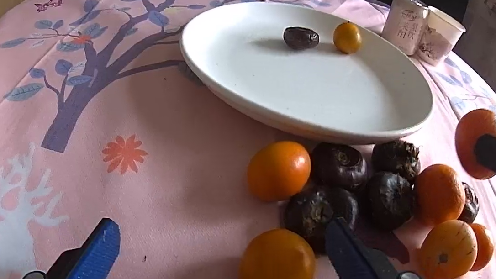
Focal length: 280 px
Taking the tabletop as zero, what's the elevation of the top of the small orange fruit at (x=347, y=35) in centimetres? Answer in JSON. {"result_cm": 3.9}
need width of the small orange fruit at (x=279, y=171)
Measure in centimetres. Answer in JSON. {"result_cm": 3.8}
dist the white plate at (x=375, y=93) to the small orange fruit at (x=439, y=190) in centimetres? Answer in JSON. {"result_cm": 13.8}
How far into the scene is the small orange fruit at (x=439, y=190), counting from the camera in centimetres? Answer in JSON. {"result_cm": 14.5}
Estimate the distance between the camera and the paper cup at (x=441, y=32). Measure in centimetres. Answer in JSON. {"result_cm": 30.6}
